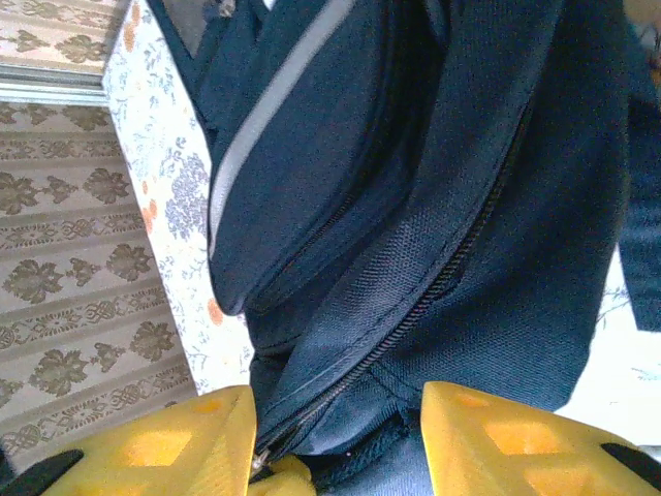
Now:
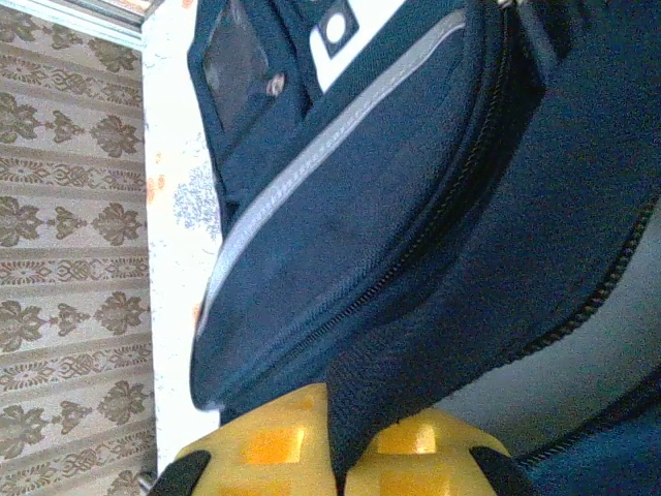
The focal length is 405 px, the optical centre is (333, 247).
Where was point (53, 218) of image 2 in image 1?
[70, 269]
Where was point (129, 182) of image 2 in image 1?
[129, 222]
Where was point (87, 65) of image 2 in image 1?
[66, 131]
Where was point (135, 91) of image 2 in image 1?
[114, 142]
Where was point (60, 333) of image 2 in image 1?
[103, 369]
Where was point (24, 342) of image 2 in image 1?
[73, 384]
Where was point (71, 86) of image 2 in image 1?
[57, 152]
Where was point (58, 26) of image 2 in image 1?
[32, 104]
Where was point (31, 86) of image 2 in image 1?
[23, 161]
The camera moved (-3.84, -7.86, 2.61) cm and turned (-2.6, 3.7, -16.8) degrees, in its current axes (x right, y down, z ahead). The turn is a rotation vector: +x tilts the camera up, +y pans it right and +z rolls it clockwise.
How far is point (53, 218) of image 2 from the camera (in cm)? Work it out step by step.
In image 1: (70, 269)
Lens distortion: small
With the camera's turn undone = (70, 269) rotated by (2.6, -3.7, 16.8) degrees = (39, 167)
Shift in y = 167 - 218 = -51 px
Pixels from centre = 167 - 247 = -80 px
Depth = (focal length · move down - pixels from centre · move ahead) / shift = (405 · (-7.86) - (-80) · 2.61) / (-51) = (-3183.3 - (-208.8)) / (-51) = -2974.5 / (-51) = 58.3 cm
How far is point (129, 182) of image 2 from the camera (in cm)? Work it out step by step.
In image 1: (129, 222)
Lens distortion: small
With the camera's turn undone = (129, 222) rotated by (2.6, -3.7, 16.8) degrees = (113, 138)
Shift in y = 138 - 182 = -44 px
Pixels from centre = 138 - 247 = -109 px
Depth = (focal length · move down - pixels from centre · move ahead) / shift = (405 · (-7.86) - (-109) · 2.61) / (-44) = (-3183.3 - (-284.49)) / (-44) = -2898.81 / (-44) = 65.9 cm
